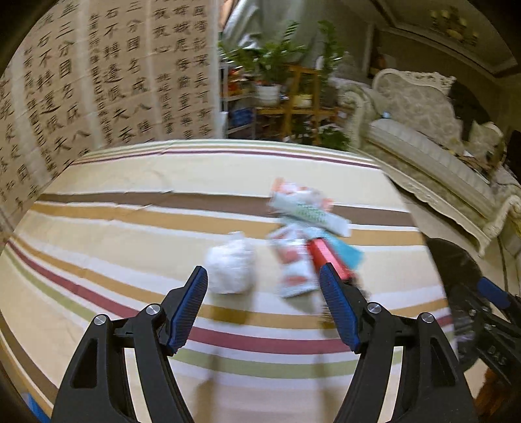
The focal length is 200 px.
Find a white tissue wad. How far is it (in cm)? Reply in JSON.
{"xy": [228, 263], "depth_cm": 13.9}
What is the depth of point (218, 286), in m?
0.14
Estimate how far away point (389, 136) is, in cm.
115.2
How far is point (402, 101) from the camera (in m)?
1.34
